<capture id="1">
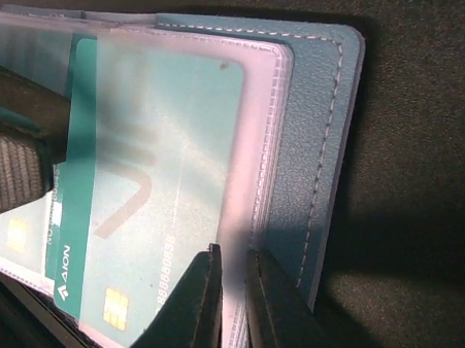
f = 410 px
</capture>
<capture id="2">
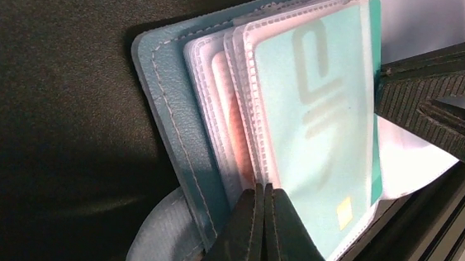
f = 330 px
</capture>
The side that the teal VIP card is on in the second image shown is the right.
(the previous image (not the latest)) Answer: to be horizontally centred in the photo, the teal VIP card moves right.
